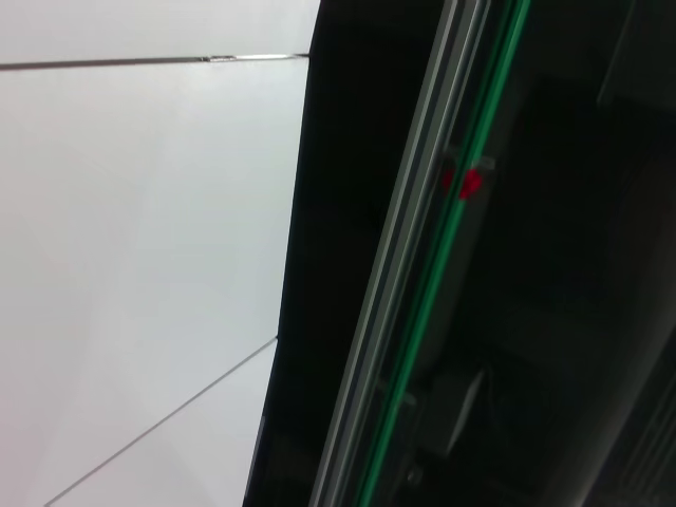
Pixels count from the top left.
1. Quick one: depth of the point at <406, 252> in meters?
Approximately 2.15 m
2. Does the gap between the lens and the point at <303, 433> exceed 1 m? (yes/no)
Yes
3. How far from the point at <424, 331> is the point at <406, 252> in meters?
Approximately 0.34 m
